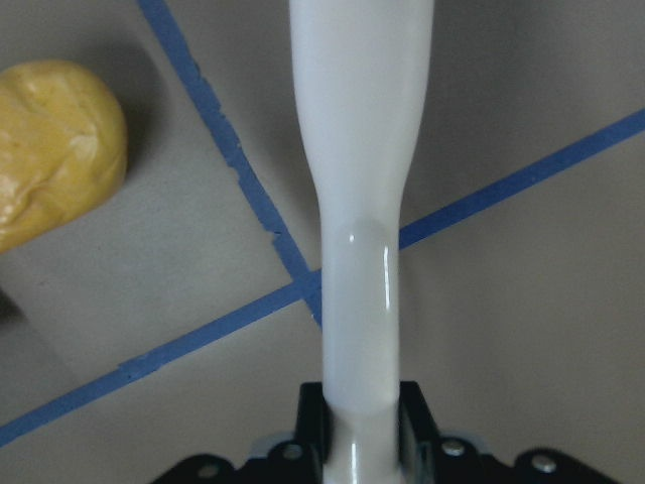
<question>From the camera's point of view, which is nearer: pixel [360, 286] or pixel [546, 462]?
1. pixel [360, 286]
2. pixel [546, 462]</question>
<answer>2.</answer>
<question>Estimate depth: pixel [426, 161].
1. 0.11 m
2. 0.22 m</question>
<answer>2.</answer>
<question>Which has the larger depth value, pixel [519, 391] or pixel [79, 295]?
1. pixel [519, 391]
2. pixel [79, 295]</question>
<answer>1.</answer>
<question>From the camera's point of view, which is nearer: pixel [444, 223] or pixel [323, 151]?
1. pixel [323, 151]
2. pixel [444, 223]</question>
<answer>1.</answer>
<question>Could you tell me how far apart pixel [360, 286] and pixel [546, 462] really are?
1. 0.02 m
2. 0.06 m
3. 0.03 m
4. 0.01 m</question>
<answer>2.</answer>
